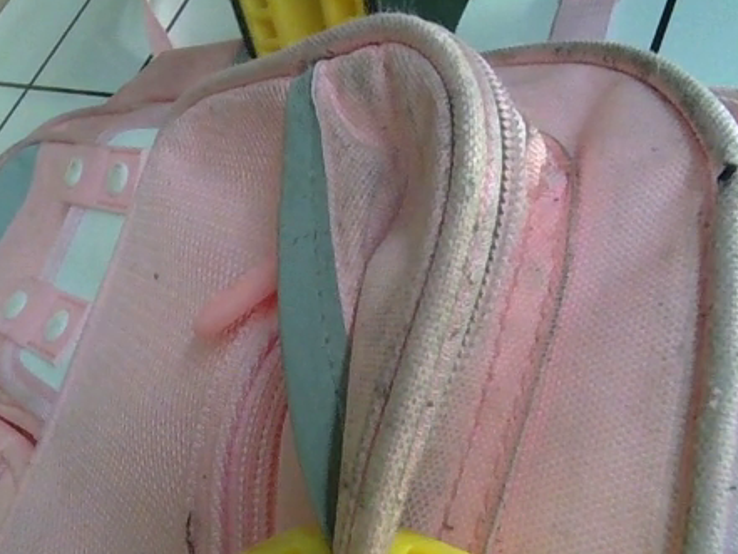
Estimate how far from the lens pixel (20, 82) is. In centimeters, please. No need to be exact.
47 cm

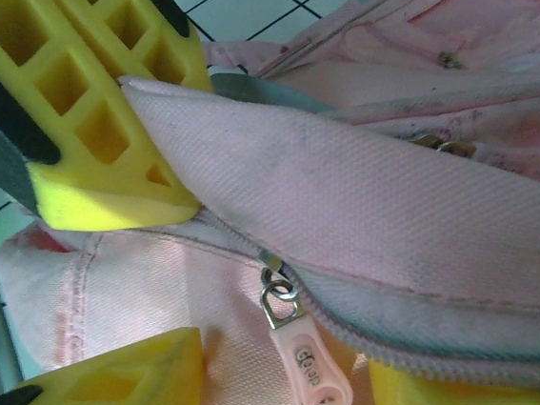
Estimate how far from the lens pixel (213, 121) is. In centimeters, please. No need to be exact.
7 cm

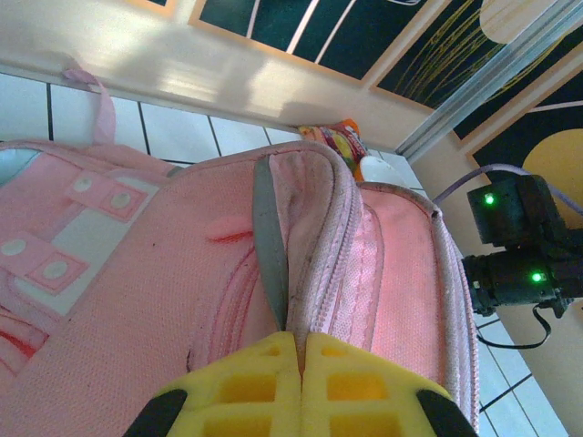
Estimate how far from the lens pixel (303, 100) is. In centimeters, please. No need to be exact.
63 cm

